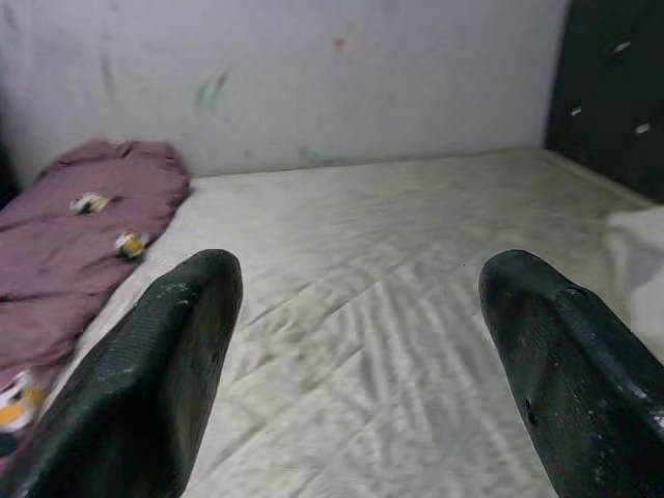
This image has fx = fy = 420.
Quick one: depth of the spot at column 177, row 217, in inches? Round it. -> Approx. 44 in
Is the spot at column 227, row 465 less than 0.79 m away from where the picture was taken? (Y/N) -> Y
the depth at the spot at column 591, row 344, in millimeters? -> Approx. 63 mm
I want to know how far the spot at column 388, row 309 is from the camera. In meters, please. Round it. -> Approx. 0.72 m
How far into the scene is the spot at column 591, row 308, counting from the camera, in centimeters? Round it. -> Approx. 7 cm
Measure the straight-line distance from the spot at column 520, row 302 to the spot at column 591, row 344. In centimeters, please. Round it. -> Approx. 2 cm
